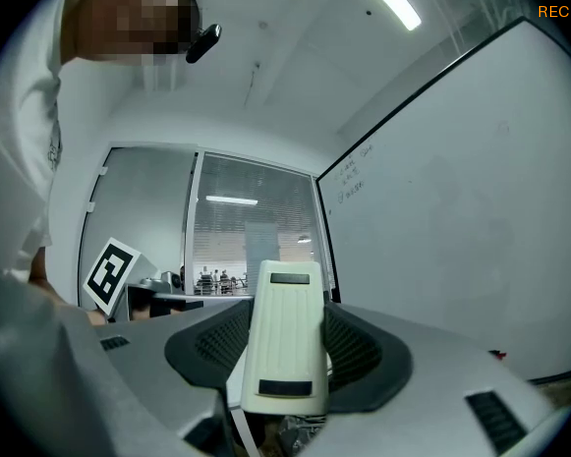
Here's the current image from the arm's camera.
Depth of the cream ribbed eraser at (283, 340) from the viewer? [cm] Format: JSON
{"answer_cm": 8.1}

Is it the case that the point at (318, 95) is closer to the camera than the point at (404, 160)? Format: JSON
{"answer": false}

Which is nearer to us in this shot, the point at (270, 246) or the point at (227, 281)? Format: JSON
{"answer": "point at (227, 281)"}

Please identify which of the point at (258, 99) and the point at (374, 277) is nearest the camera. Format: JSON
{"answer": "point at (374, 277)"}

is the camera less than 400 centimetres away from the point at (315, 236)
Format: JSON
{"answer": true}

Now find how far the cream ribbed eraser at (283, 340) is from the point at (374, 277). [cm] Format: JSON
{"answer_cm": 51.2}

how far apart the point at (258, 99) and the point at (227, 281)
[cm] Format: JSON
{"answer_cm": 231.2}

